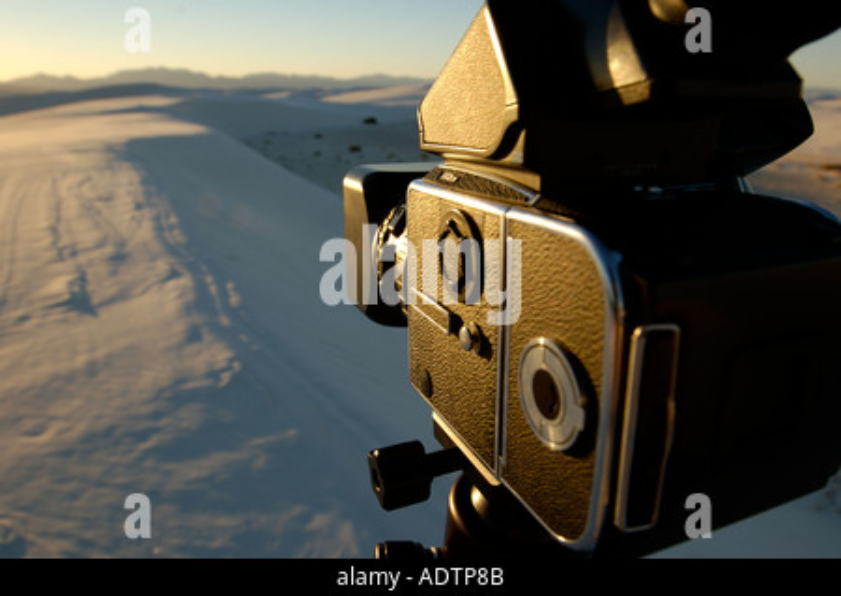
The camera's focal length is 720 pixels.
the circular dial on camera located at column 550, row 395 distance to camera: 7.6 inches
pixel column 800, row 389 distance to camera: 7.6 inches
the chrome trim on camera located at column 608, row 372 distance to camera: 6.8 inches
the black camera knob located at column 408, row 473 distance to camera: 9.6 inches
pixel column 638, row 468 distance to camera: 7.0 inches
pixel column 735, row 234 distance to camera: 7.2 inches
